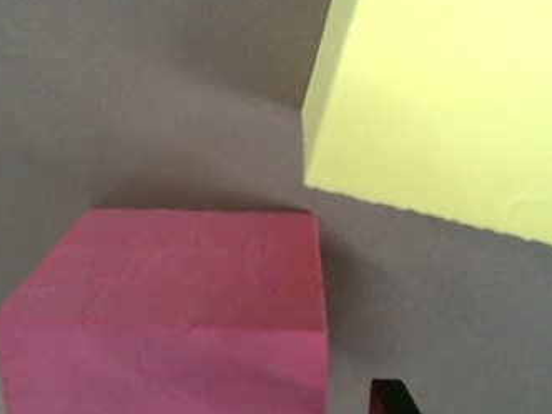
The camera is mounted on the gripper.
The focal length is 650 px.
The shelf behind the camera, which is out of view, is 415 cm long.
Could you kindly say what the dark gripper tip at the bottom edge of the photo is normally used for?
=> Gripping and holding objects
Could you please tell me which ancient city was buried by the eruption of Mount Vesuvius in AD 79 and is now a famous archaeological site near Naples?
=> The city was Pompeii.
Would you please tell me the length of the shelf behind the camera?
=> The shelf behind the camera is 415 cm long.
Between the spot at (516,12) and the spot at (511,273), how much farther out is the latter in inches? Round it. Leave out the unit.
=> 3
Is it the spot at (245,138) or the spot at (138,270) that's closer to the camera?
=> spot at (138,270)
depth of the spot at (424,35)
Answer in inches. Round it. Leave out the unit.
=> 4
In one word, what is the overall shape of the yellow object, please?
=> Cuboid
How far from the spot at (511,273) is the red cube at (165,406) in inches? Round it. Leave out the unit.
=> 4
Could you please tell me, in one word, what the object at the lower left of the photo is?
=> Block
